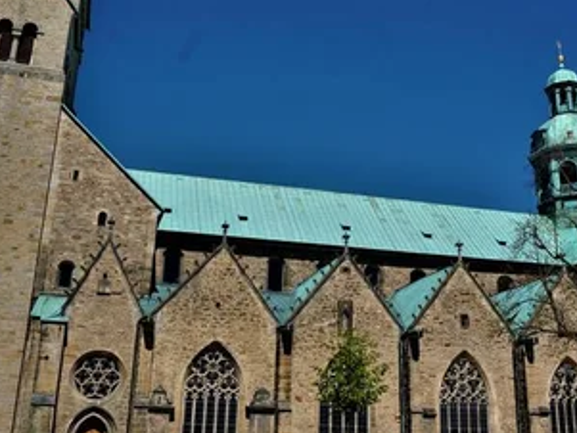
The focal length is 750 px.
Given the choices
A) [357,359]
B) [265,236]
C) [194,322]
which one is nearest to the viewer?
[357,359]

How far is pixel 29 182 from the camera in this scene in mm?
31672

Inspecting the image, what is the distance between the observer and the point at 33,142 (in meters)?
32.3

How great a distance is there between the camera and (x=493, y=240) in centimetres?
4280

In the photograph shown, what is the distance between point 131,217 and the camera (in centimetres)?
3287

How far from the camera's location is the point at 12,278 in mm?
30310

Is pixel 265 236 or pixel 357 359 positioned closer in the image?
pixel 357 359

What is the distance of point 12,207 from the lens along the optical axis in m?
31.2

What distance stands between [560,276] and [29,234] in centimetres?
2292

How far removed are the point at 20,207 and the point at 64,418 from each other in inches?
339

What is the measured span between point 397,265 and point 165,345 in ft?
47.3

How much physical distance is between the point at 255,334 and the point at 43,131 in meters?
12.5

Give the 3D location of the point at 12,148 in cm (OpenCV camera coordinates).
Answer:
(-1147, -288, 3202)

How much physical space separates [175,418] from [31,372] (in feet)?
18.1

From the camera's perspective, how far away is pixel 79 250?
104 feet

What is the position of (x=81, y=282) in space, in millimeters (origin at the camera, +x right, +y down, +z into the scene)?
(-7841, 2464, 29542)

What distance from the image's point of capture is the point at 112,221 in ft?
107

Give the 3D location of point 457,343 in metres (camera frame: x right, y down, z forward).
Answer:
(7.22, 5.41, 32.45)

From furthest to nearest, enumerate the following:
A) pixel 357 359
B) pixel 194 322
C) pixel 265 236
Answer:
1. pixel 265 236
2. pixel 194 322
3. pixel 357 359

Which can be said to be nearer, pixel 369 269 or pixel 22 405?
pixel 22 405

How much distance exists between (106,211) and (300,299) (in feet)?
29.7

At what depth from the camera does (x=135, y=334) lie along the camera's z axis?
29.8m

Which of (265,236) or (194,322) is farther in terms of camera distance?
(265,236)
